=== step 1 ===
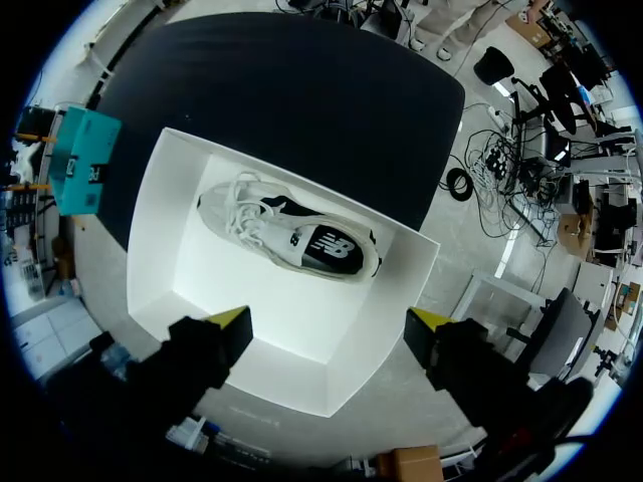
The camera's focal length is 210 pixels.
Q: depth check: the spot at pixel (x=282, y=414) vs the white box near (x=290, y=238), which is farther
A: spot at pixel (x=282, y=414)
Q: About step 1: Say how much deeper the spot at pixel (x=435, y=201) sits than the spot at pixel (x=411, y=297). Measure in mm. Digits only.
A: 859
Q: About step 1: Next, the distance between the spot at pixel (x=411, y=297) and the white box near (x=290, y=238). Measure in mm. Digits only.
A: 158
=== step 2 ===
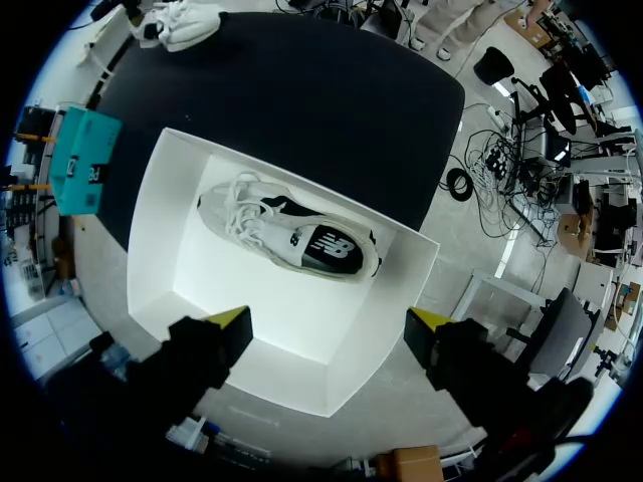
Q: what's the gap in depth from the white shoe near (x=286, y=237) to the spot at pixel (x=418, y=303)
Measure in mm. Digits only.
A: 914
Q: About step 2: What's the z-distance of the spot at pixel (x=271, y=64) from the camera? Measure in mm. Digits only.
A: 310
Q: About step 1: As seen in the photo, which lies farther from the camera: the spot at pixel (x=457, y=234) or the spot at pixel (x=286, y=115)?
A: spot at pixel (x=457, y=234)
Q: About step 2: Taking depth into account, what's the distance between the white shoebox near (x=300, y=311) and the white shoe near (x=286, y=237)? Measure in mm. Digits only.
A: 181
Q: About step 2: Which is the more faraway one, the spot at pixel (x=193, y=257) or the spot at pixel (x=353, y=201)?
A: spot at pixel (x=193, y=257)
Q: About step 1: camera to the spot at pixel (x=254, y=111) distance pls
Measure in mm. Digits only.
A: 324
